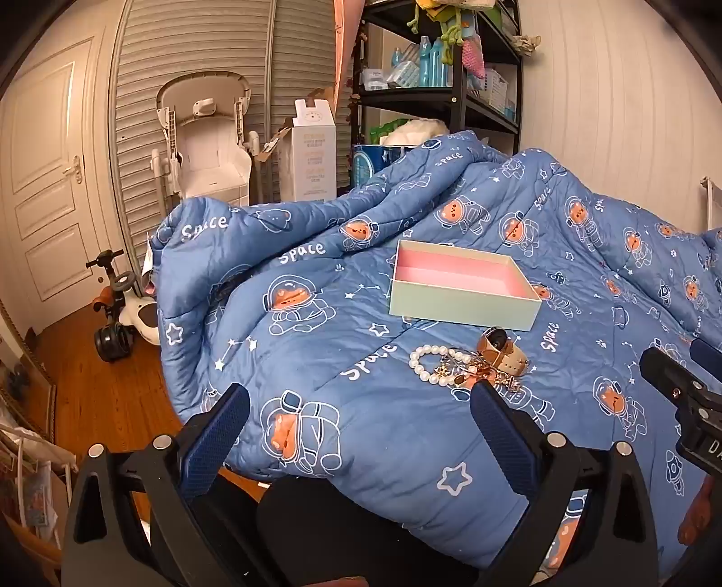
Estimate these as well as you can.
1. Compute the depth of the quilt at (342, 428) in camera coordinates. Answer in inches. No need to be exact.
8in.
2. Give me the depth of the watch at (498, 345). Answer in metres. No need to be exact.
0.28m.
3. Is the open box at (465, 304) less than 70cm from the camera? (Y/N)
Y.
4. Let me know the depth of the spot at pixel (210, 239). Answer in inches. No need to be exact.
13in.
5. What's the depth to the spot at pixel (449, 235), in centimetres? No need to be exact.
52cm.
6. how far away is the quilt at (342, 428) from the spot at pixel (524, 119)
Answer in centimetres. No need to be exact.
167cm.
